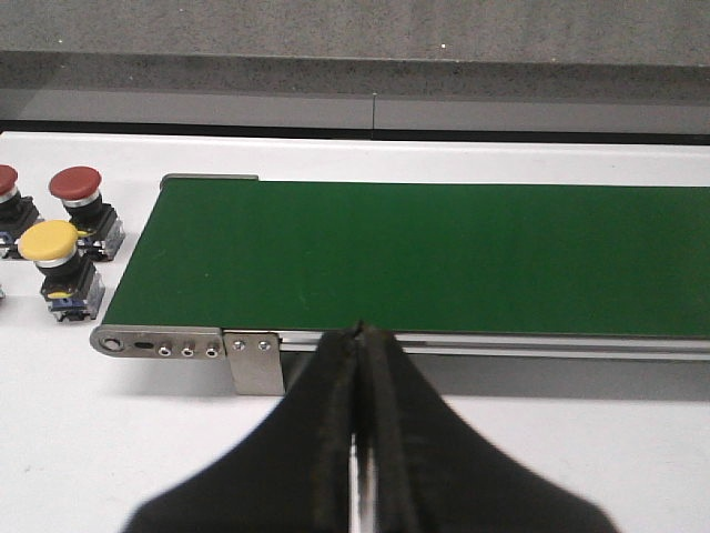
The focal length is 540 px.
(1) Guess how far the green conveyor belt is from the lens. Measure in centimetres. Spell it out.
Solution: thirty-eight centimetres
(2) Is the width of the yellow button at (48, 241) above 5.2 centimetres?
Solution: no
(3) distance camera the yellow button at (48, 241)
Measure in centimetres. Spell it out.
Solution: thirty-eight centimetres
